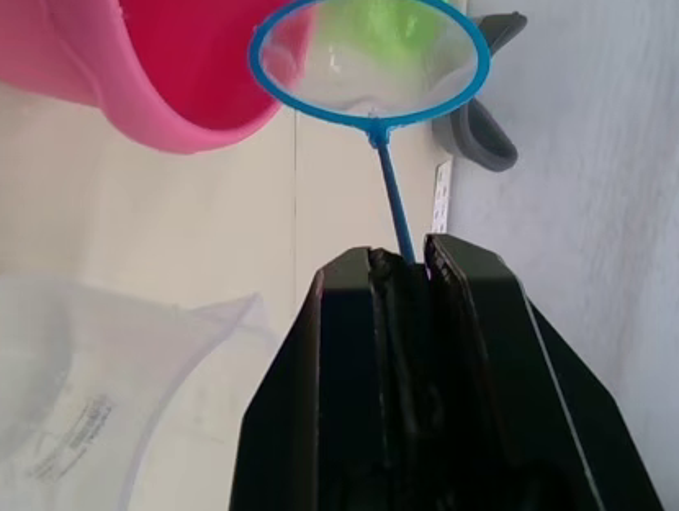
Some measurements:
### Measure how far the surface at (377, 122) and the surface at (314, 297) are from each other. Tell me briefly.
About 11.5 cm.

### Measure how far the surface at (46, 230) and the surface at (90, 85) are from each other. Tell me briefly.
About 9.9 cm.

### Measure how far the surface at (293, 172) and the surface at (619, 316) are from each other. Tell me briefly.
About 54.0 cm.

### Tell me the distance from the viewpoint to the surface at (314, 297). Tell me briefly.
Roughly 7.3 cm.

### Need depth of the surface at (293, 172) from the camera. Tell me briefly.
The depth is 44.0 cm.

